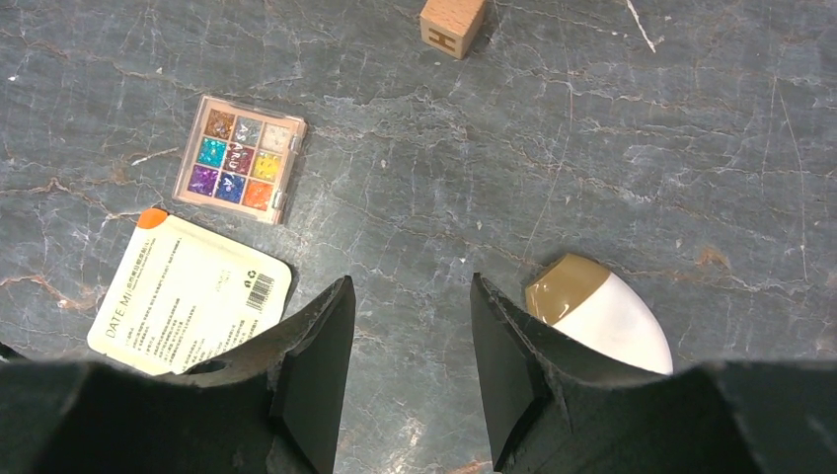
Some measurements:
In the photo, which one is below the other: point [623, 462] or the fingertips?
Point [623, 462]
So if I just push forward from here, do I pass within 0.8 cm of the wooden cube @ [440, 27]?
No
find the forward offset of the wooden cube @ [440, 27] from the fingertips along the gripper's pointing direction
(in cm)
17.2
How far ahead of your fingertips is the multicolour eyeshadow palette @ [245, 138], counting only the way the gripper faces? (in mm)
144
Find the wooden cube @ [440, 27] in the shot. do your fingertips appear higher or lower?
Lower
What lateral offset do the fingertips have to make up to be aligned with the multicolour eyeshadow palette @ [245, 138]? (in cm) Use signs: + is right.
-11.0
